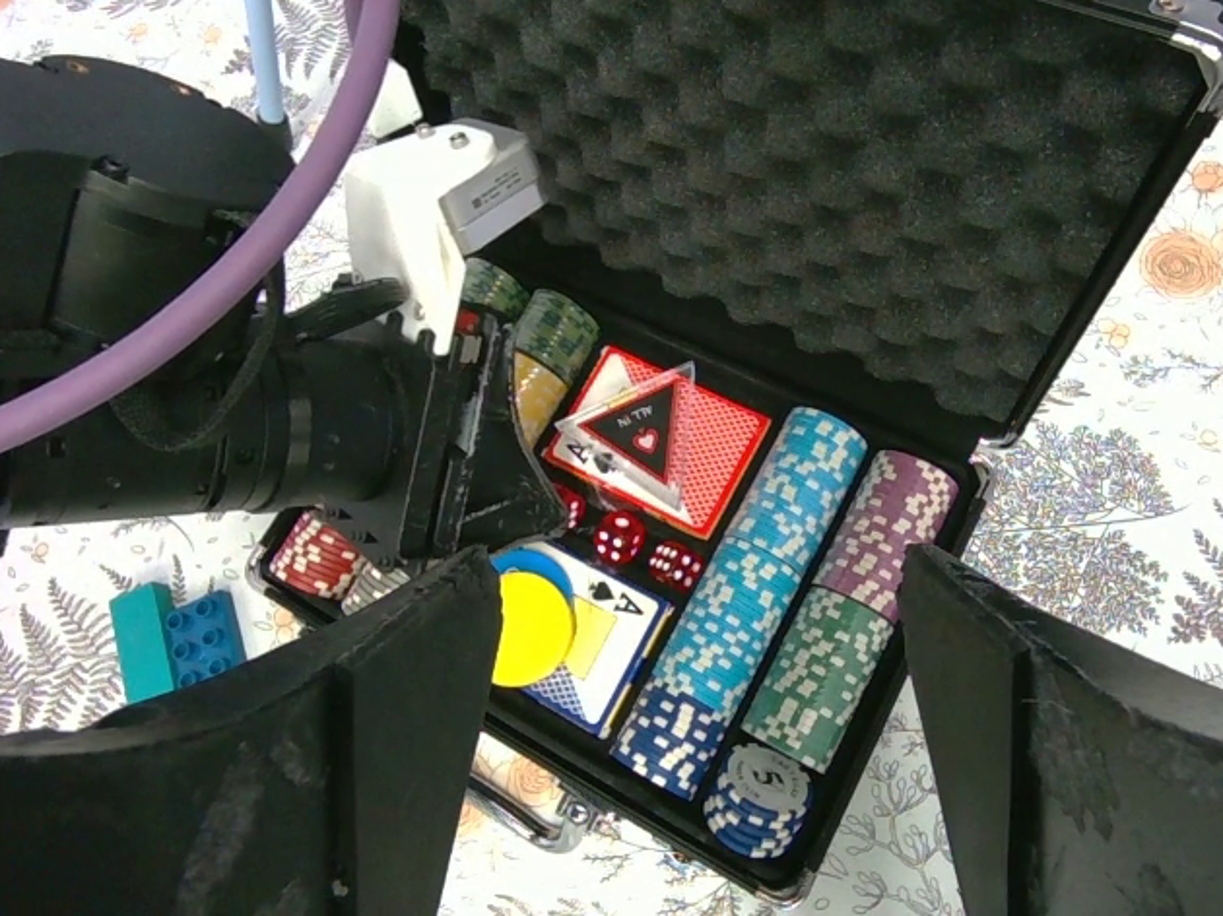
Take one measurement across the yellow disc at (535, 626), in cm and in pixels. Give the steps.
Physical span ~ 4.5 cm
Edges: (532, 682), (539, 577)
Apparent span = sqrt((539 - 532)**2 + (682 - 577)**2) = 105 px
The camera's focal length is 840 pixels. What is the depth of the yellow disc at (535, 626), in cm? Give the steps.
Depth = focal length * physical span / apparent span = 840 * 4.5 / 105 = 36.0 cm
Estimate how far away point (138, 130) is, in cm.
18.0
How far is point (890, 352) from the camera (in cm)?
36.5
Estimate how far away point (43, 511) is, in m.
0.21
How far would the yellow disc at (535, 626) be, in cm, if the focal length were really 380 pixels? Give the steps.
Depth = focal length * physical span / apparent span = 380 * 4.5 / 105 = 16.3 cm
